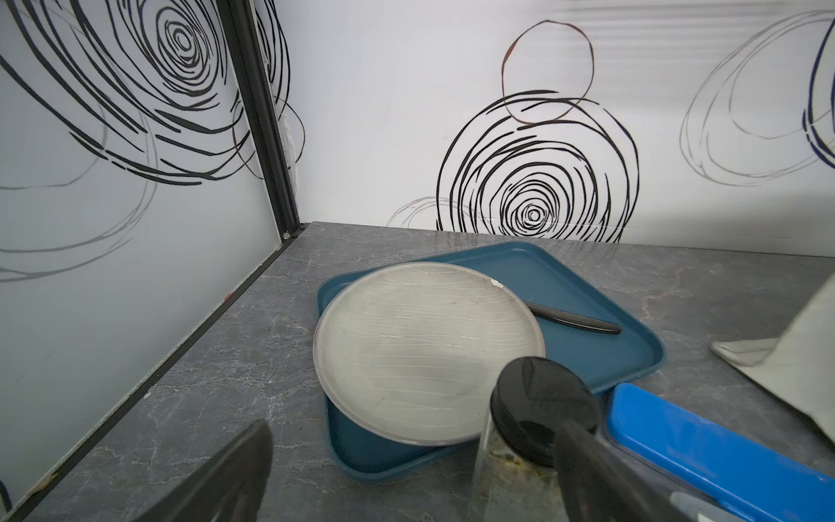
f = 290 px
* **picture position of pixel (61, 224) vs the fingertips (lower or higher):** higher
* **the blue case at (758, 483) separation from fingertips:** 24.7cm
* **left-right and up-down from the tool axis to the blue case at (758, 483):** 21.7cm right; 11.0cm down
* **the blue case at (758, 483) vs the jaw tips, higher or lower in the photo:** lower
